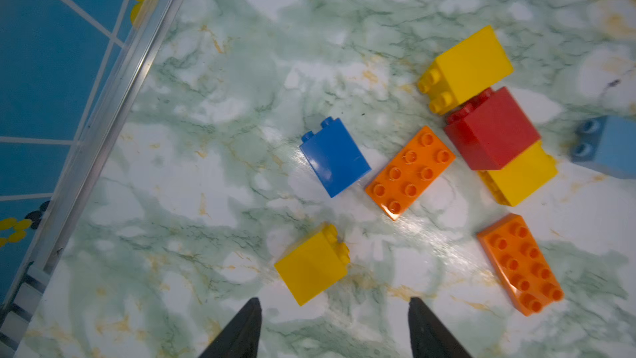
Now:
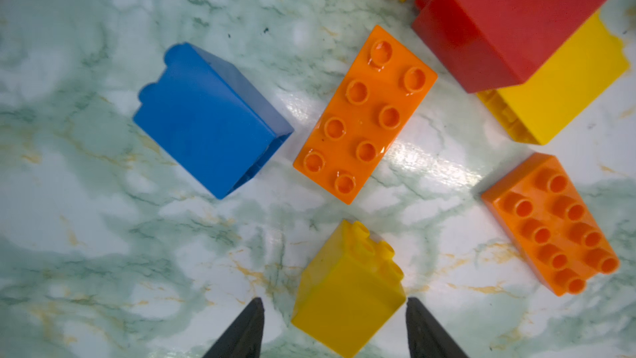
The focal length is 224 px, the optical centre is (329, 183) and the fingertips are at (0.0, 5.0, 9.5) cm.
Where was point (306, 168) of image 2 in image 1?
[374, 193]
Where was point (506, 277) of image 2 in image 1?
[491, 298]
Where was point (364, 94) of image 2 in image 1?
[415, 158]
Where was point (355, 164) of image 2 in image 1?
[403, 196]
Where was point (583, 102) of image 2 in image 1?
[535, 186]
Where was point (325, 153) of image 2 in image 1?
[387, 186]
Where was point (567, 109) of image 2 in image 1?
[525, 188]
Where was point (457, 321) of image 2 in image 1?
[454, 329]
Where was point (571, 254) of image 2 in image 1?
[532, 282]
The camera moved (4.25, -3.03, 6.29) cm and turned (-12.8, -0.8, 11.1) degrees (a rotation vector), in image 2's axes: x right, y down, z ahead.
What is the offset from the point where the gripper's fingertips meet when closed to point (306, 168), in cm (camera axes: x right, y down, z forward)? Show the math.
Same point in image 1: (374, 193)
Lens distortion: small
Corrected for the turn = (374, 193) rotated by (12.8, 0.8, -11.1) degrees = (374, 133)
Disparity in x = 374 - 306 = 68 px
Pixels from centre = 374 - 329 = 45 px
Depth = (focal length × move right - pixels from centre × move ahead) / disparity = (224 × 4.25 - 45 × 6.29) / 68 = (952 - 283.05) / 68 = 668.95 / 68 = 9.8 cm
Right of the camera = (x - centre x) × depth / focal length = (306 - 329) × 9.8 / 224 = -1.0 cm
Down from the camera = (y - centre y) × depth / focal length = (168 - 183) × 9.8 / 224 = -0.7 cm
Offset = (right, down, depth) - fingertips = (-1.0, -0.7, 9.8) - (0.0, 5.0, 9.5) = (-1.0, -5.7, 0.3) cm
Would closing now pinch that exact spot? no
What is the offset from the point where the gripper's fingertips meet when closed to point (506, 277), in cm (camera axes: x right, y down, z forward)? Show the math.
Same point in image 1: (491, 298)
Lens distortion: small
Corrected for the turn = (491, 298) rotated by (12.8, 0.8, -11.1) degrees = (498, 211)
Disparity in y = 211 - 277 = -66 px
Pixels from centre = 211 - 183 = 28 px
Depth = (focal length × move down - pixels from centre × move ahead) / disparity = (224 × (-3.03) - 28 × 6.29) / (-66) = (-678.72 - 176.12) / (-66) = -854.84 / (-66) = 13.0 cm
Right of the camera ≈ 10.2 cm
Down from the camera ≈ 5.1 cm
Offset = (right, down, depth) - fingertips = (10.2, 5.1, 13.0) - (0.0, 5.0, 9.5) = (10.2, 0.1, 3.5) cm
Would closing now pinch that exact spot? no
